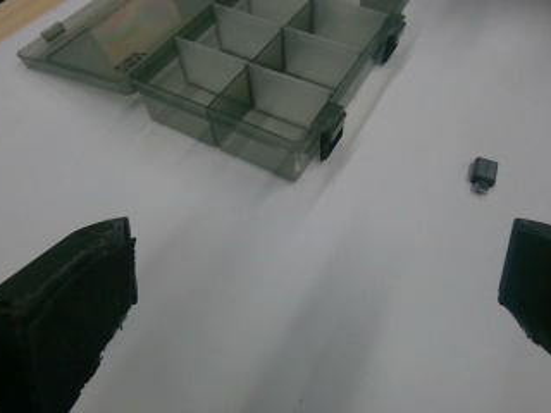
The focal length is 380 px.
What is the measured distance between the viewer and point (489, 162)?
0.811 feet

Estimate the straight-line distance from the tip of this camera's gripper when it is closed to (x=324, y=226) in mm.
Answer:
125

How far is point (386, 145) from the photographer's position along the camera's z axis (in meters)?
0.27

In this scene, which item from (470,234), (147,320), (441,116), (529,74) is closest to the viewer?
(147,320)

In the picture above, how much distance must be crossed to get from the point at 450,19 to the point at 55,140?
0.36 m

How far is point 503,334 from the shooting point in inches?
7.82

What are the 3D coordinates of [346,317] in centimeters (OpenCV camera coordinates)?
(4.0, 6.2, 20.7)

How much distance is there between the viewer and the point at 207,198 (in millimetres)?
250

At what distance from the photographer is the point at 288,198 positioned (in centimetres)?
24.8

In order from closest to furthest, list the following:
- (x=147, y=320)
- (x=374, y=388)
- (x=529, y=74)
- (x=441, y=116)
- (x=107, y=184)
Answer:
(x=374, y=388) → (x=147, y=320) → (x=107, y=184) → (x=441, y=116) → (x=529, y=74)

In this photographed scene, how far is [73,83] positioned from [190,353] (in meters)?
0.24

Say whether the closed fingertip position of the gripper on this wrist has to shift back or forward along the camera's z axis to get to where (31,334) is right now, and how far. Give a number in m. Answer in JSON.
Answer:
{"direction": "back", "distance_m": 0.059}

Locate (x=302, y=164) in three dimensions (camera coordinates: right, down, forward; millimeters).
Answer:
(17, -27, 240)

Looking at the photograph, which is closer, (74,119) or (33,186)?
(33,186)

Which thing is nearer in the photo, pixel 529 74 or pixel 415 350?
pixel 415 350

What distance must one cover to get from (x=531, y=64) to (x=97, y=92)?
1.187ft

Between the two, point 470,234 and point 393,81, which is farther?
point 393,81

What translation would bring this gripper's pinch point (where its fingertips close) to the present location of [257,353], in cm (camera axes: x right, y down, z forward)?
(-2.2, 7.1, 8.5)

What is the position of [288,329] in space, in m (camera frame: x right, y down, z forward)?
(0.007, 0.067, 0.205)

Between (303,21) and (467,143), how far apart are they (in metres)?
0.16

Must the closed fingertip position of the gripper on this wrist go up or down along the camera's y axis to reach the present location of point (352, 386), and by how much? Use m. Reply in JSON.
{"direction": "down", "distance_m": 0.084}

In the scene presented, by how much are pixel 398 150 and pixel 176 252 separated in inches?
6.59

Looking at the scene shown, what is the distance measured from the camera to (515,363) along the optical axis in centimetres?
19.1

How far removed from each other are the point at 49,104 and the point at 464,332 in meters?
0.34

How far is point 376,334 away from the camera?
201 mm

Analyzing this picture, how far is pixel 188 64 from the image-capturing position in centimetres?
28.6

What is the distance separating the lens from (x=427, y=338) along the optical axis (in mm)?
199
